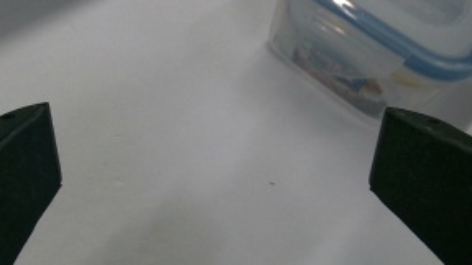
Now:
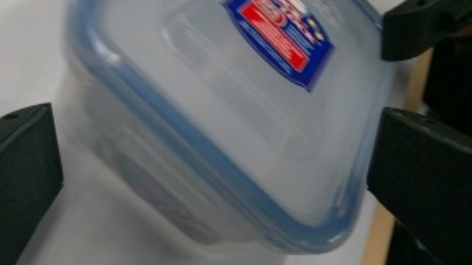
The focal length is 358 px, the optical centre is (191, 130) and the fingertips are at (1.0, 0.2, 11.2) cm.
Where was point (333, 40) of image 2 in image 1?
out of view
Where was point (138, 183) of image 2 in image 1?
[324, 68]
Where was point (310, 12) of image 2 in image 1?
out of view
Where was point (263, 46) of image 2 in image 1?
out of view
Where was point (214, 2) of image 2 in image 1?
out of view
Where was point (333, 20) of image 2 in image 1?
out of view
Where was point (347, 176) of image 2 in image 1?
out of view
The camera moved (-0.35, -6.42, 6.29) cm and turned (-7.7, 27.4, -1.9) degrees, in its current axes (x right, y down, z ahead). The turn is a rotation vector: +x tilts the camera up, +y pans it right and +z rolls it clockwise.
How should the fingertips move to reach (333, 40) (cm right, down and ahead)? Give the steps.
Match in image 1: out of view, so can't triangulate
Depth ≈ 12.4 cm
Right of the camera = (x − centre x) × depth / focal length = (333 − 191) × 12.4 / 358 = 4.9 cm
Down from the camera = (y − centre y) × depth / focal length = (40 − 130) × 12.4 / 358 = -3.1 cm
From the fingertips = (right, down, depth) − fingertips = (4.9, -3.1, 12.4) − (1.0, 0.2, 11.2) = (3.9, -3.3, 1.2) cm
Would closing now pinch that exact spot? no
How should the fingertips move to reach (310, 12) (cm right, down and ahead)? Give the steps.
Match in image 1: out of view, so can't triangulate
Depth ≈ 12.4 cm
Right of the camera = (x − centre x) × depth / focal length = (310 − 191) × 12.4 / 358 = 4.1 cm
Down from the camera = (y − centre y) × depth / focal length = (12 − 130) × 12.4 / 358 = -4.1 cm
From the fingertips = (right, down, depth) − fingertips = (4.1, -4.1, 12.4) − (1.0, 0.2, 11.2) = (3.1, -4.3, 1.2) cm
Would closing now pinch that exact spot? no
